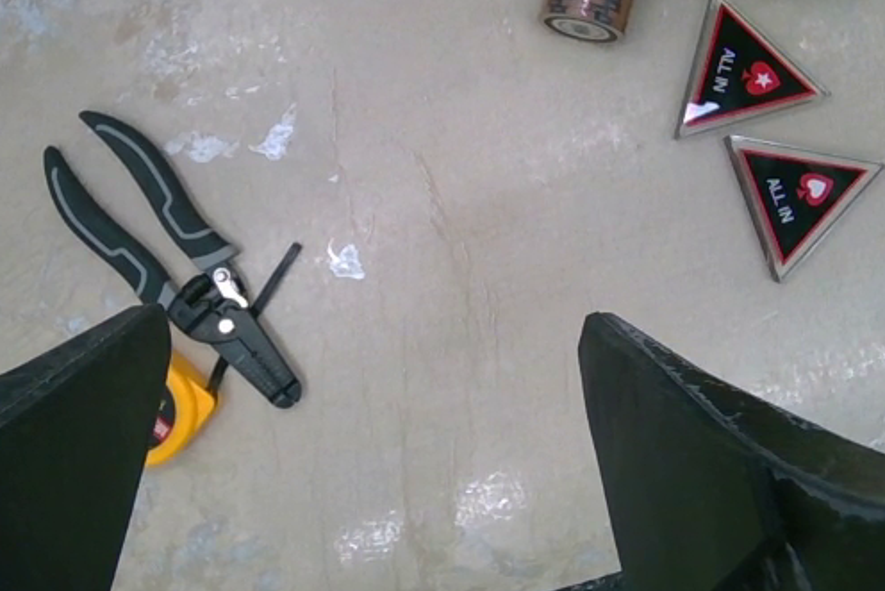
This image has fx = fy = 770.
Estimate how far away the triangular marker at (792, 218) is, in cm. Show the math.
Actual span ≈ 6.0 cm
Opposite edges: (781, 281), (805, 151)
Apparent span = √((805 − 781)² + (281 − 151)²) = 132 px
Distance = focal length × actual span / apparent span = 770 × 6.0 / 132 = 35.0 cm
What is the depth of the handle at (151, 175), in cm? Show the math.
Actual span ≈ 9.4 cm
Opposite edges: (105, 115), (219, 263)
Apparent span = √((219 − 105)² + (263 − 115)²) = 187 px
Distance = focal length × actual span / apparent span = 770 × 9.4 / 187 = 38.7 cm
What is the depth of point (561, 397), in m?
0.365
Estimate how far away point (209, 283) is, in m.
0.376
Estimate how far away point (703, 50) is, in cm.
35.2
